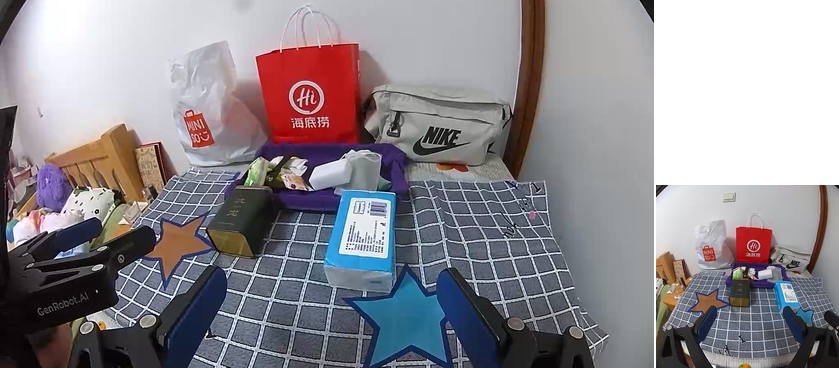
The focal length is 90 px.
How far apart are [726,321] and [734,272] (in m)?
0.270

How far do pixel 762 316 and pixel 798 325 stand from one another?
0.277 m

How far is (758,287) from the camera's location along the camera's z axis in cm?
43.8

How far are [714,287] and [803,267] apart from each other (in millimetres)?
660

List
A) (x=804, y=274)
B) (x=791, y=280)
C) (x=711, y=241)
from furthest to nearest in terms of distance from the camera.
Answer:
(x=804, y=274) → (x=791, y=280) → (x=711, y=241)

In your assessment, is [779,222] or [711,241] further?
[779,222]

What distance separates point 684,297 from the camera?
346mm

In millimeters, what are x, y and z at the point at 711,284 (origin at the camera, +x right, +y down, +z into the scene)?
(-203, 43, 451)

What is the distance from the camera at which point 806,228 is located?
21.18 inches

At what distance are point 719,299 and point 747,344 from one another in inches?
9.02

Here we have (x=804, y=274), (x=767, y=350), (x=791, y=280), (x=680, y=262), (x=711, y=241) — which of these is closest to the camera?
(x=767, y=350)

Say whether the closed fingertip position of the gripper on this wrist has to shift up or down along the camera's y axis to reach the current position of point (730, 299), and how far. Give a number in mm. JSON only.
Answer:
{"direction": "down", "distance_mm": 47}

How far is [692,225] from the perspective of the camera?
0.518 m

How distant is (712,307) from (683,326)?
0.971 feet

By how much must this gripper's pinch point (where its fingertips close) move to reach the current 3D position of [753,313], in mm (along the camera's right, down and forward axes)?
(20, 105, 201)

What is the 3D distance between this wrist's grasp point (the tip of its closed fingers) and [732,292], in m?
0.216

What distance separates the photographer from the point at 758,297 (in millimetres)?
400

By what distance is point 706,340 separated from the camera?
21.4cm

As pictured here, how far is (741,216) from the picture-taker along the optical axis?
51.6 centimetres

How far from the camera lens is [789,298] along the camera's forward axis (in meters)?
0.321

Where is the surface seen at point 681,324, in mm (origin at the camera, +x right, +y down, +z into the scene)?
(-276, 189, 235)

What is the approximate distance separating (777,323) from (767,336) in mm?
69

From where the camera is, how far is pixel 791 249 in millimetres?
552

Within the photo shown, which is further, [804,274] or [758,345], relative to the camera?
[804,274]

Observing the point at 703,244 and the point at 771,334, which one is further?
the point at 703,244

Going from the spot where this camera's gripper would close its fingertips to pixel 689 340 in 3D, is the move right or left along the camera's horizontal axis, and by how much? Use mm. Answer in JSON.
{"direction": "left", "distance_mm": 51}

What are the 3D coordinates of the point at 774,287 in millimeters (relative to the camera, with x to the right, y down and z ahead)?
(139, 59, 434)
